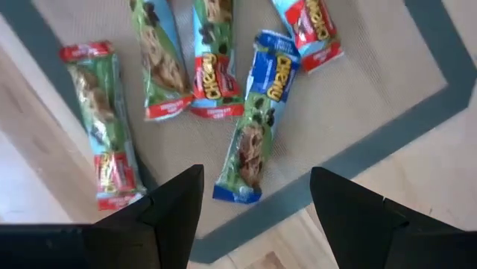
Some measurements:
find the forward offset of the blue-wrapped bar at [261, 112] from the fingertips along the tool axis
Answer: 9.2 centimetres
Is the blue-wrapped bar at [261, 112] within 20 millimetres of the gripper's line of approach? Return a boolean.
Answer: true
